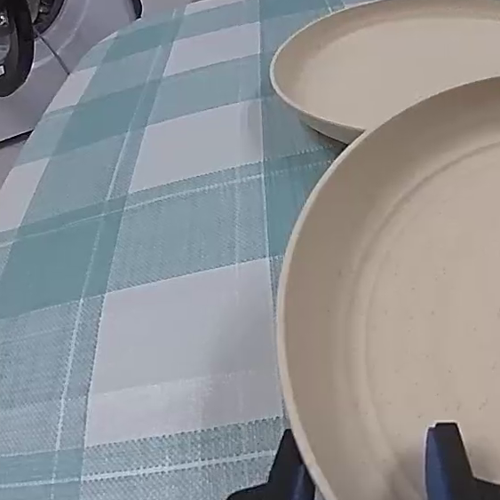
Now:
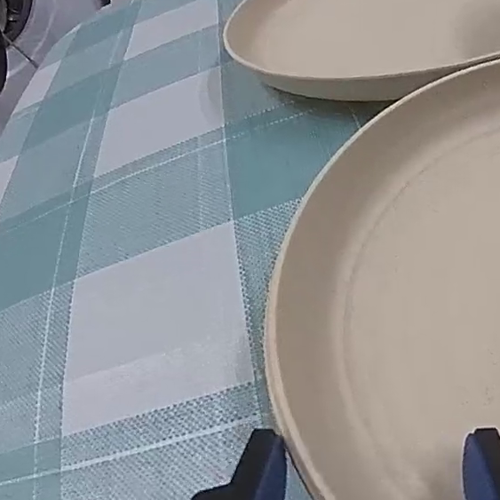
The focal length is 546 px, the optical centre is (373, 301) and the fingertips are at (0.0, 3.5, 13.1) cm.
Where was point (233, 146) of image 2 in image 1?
[271, 183]
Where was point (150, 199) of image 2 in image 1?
[185, 224]
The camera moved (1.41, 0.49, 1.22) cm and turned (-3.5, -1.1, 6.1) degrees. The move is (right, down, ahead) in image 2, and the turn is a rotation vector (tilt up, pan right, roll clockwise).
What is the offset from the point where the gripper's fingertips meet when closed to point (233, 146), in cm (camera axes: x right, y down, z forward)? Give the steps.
Same point in image 1: (271, 183)
Lens distortion: too large to triangulate
Estimated depth: about 24.6 cm
Right of the camera: about -6.7 cm
Down from the camera: about -7.4 cm
Offset = (right, down, depth) - fingertips = (-6.7, -7.4, 24.6) - (0.0, 3.5, 13.1) = (-6.7, -10.9, 11.5) cm
Between the fingers? no
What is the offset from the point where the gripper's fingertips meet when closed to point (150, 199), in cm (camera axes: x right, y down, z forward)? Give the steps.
Same point in image 1: (185, 224)
Lens distortion: too large to triangulate
Estimated depth: about 23.5 cm
Right of the camera: about -10.3 cm
Down from the camera: about -4.7 cm
Offset = (right, down, depth) - fingertips = (-10.3, -4.7, 23.5) - (0.0, 3.5, 13.1) = (-10.3, -8.2, 10.4) cm
Between the fingers? no
